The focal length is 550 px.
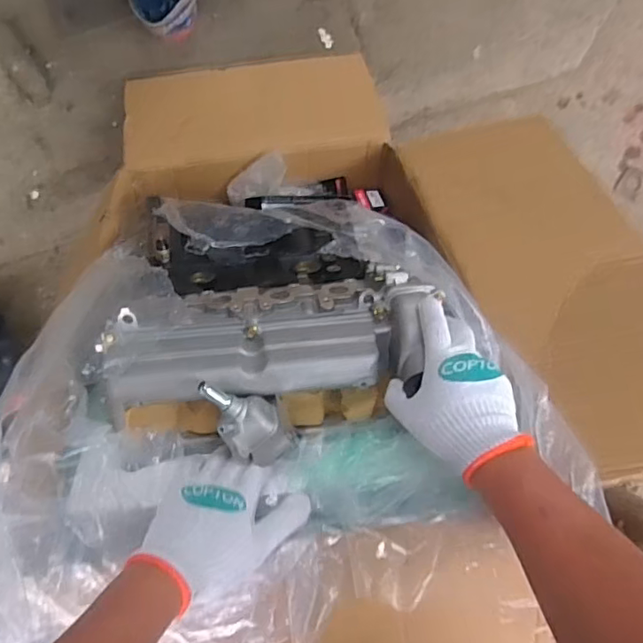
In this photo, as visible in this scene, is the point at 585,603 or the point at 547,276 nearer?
the point at 585,603

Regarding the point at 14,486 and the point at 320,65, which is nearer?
the point at 14,486

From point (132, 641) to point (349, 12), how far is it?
1.14 m

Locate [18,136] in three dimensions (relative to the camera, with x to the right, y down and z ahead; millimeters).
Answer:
(-605, -367, 1038)

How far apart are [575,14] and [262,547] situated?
1200 mm

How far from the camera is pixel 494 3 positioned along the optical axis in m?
1.14

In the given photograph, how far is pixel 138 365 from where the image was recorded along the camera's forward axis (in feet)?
1.81

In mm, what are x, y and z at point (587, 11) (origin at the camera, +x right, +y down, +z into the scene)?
(527, -623, 1182)

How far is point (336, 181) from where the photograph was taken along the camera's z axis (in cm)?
106.0

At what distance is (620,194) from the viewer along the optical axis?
1273 mm

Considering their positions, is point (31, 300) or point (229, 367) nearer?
point (229, 367)

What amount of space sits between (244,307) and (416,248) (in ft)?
0.82

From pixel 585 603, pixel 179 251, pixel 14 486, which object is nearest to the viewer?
pixel 585 603

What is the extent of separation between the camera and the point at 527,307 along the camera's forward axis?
3.169 feet

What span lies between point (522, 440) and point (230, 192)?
706 millimetres

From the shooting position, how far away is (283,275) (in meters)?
0.81

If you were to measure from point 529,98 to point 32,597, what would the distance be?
1252 mm

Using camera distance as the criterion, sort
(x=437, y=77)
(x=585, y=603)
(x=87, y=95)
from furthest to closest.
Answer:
(x=437, y=77) > (x=87, y=95) > (x=585, y=603)

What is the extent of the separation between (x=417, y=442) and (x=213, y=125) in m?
0.72

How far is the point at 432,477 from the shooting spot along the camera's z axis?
54.7cm

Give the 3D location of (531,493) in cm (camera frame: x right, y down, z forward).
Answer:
(16.6, 13.8, 46.4)

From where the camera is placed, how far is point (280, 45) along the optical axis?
3.680ft

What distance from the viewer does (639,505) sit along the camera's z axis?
3.602 feet
